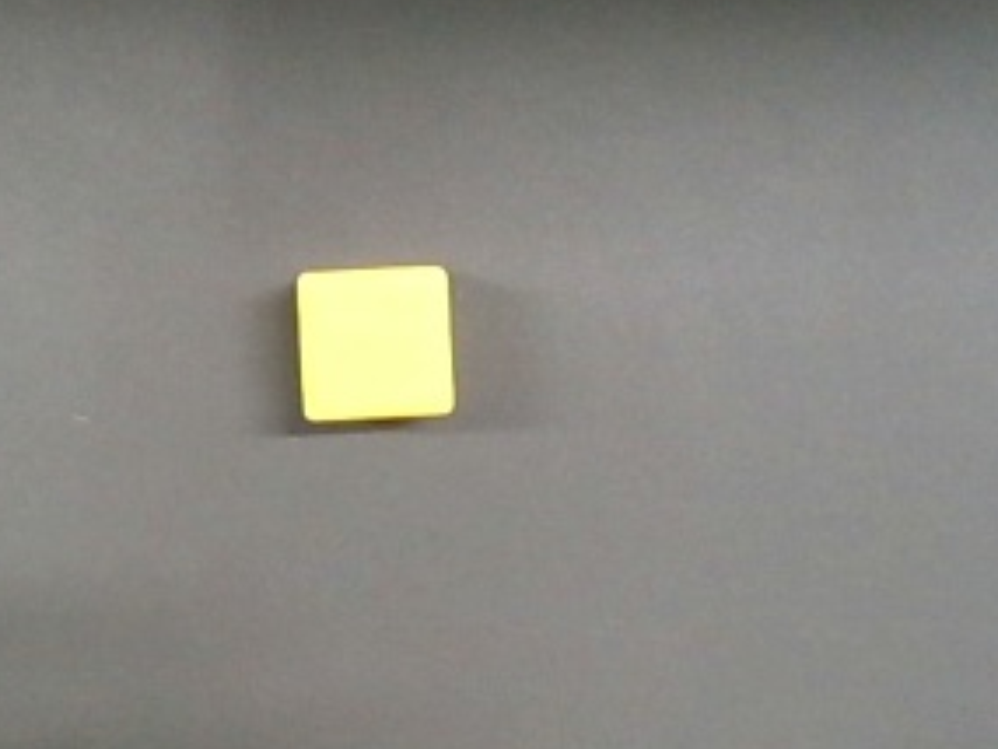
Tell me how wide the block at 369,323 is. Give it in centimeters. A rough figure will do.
~5 cm
